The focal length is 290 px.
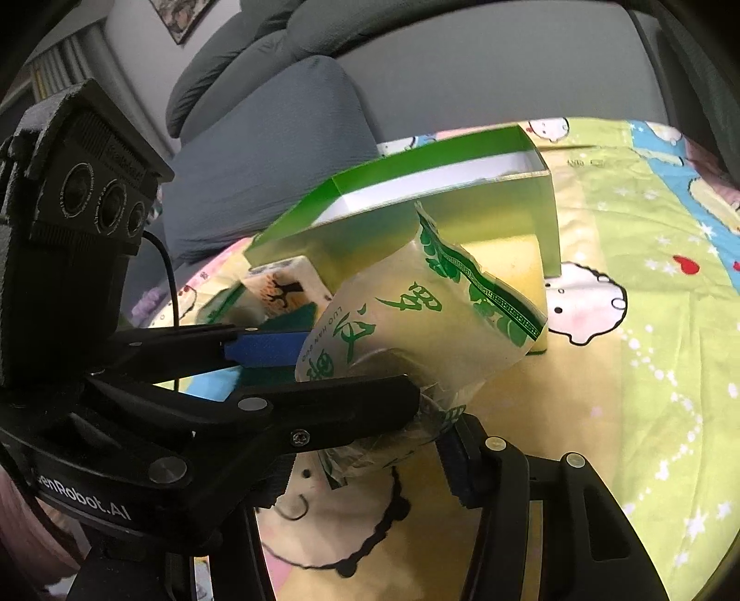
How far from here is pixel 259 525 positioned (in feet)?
0.40

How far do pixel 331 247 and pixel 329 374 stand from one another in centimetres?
14.0

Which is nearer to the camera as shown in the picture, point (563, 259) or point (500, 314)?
point (500, 314)

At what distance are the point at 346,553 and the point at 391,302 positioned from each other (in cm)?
11.7

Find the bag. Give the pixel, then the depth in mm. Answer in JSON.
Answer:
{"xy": [416, 314], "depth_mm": 78}

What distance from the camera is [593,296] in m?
0.13

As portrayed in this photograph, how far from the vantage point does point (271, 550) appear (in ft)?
0.36

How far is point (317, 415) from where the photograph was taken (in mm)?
63

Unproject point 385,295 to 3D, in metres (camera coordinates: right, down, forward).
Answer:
(0.005, -0.006, 0.086)

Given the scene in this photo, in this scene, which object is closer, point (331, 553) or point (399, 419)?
point (399, 419)

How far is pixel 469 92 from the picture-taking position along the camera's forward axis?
37.1 cm

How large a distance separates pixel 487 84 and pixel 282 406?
561mm

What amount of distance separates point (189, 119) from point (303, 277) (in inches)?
39.29

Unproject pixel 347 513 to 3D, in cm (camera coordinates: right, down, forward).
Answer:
(-1.0, 9.6, 11.4)

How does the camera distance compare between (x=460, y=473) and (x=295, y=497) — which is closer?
(x=460, y=473)

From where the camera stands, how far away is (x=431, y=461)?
0.12 meters

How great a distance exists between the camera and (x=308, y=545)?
10.6cm

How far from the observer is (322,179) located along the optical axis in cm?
41.8
